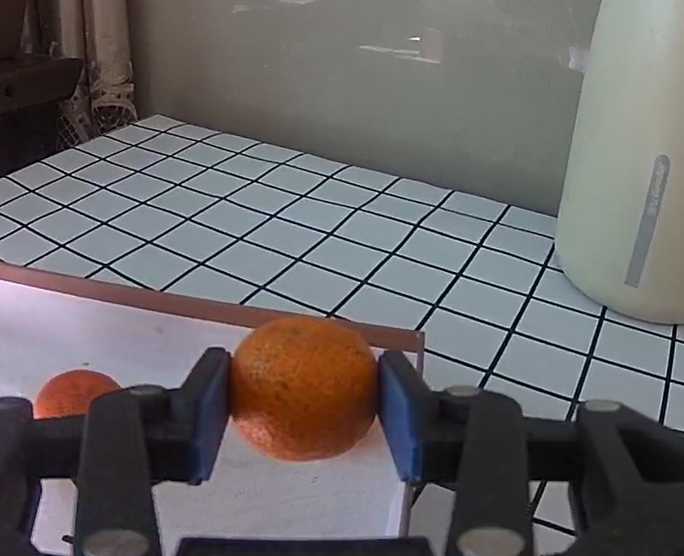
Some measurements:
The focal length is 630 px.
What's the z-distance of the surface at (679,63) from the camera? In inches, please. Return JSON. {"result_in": 11.3}
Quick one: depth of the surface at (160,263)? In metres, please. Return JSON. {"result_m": 0.399}
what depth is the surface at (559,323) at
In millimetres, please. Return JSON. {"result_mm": 362}
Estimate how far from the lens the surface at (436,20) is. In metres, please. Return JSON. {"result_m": 0.486}
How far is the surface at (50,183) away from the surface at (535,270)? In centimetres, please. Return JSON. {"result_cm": 38.8}
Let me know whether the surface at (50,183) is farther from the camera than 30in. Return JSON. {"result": false}
